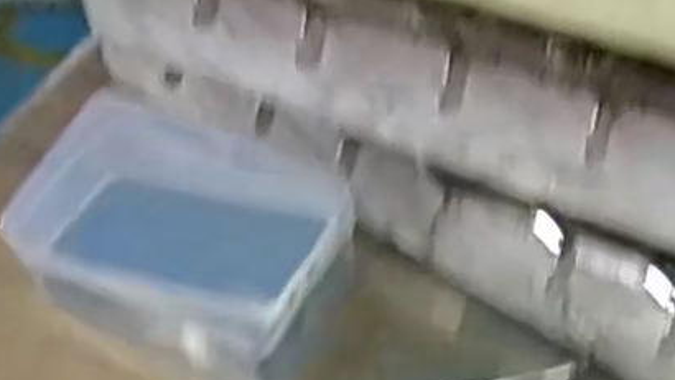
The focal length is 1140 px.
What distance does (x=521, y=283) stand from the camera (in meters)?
0.643

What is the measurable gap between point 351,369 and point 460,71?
204 millimetres

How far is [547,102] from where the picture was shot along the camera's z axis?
19.73 inches

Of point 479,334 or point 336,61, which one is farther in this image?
point 479,334

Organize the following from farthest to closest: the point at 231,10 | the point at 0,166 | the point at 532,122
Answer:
the point at 0,166
the point at 231,10
the point at 532,122

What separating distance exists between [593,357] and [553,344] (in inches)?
1.70

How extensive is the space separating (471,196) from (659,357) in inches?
5.12

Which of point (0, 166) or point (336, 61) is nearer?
point (336, 61)

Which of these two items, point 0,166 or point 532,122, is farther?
point 0,166

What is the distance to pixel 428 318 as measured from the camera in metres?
0.657

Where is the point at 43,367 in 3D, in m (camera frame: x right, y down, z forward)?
(-0.168, 0.102, 0.653)

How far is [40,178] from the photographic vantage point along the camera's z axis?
67.1 centimetres

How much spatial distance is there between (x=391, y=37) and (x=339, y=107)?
6.2 cm

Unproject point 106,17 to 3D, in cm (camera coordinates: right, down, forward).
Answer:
(-12.8, -9.6, 63.4)

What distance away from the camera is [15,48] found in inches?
80.38

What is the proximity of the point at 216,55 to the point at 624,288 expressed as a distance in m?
0.247

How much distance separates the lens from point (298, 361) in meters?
0.638

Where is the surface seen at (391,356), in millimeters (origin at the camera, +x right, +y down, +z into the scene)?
(30, 94, 639)

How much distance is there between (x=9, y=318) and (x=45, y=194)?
7.6 centimetres

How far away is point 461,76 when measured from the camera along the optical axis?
20.13 inches

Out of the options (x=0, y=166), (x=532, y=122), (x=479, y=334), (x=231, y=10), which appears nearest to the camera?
(x=532, y=122)

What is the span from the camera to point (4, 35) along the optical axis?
2058mm

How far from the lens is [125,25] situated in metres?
0.630
